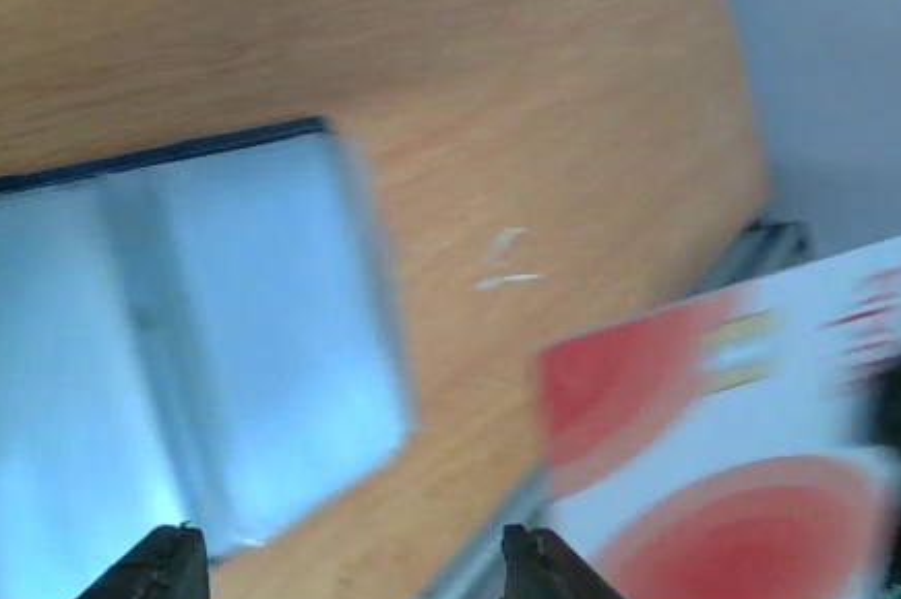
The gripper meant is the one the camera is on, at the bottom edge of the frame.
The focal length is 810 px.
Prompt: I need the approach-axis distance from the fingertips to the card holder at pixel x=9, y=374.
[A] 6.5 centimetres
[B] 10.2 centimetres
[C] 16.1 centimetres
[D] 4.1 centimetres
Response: A

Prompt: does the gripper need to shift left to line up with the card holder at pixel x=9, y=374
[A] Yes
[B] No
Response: A

